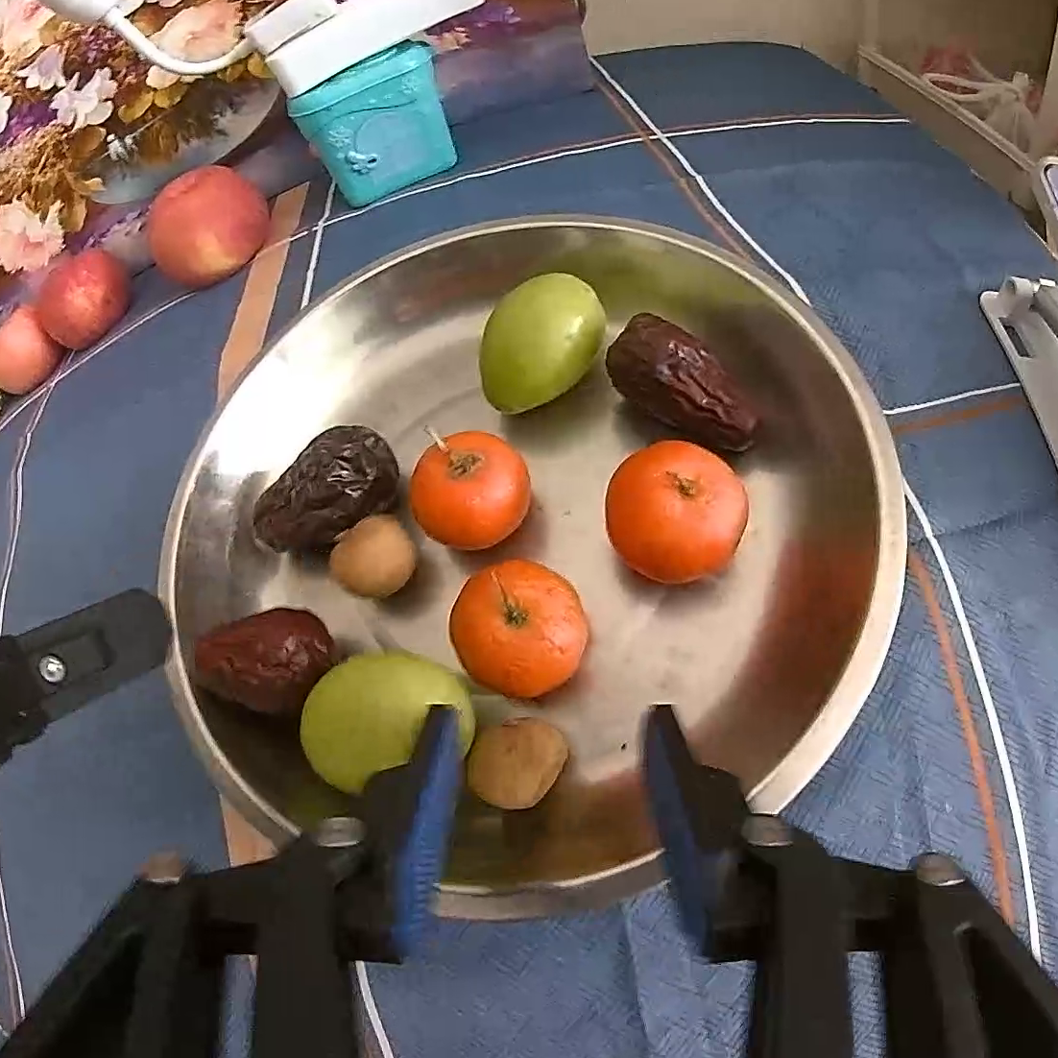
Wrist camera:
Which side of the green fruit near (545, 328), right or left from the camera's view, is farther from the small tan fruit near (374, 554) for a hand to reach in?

right

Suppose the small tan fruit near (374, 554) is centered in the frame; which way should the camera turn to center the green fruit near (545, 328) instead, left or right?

right

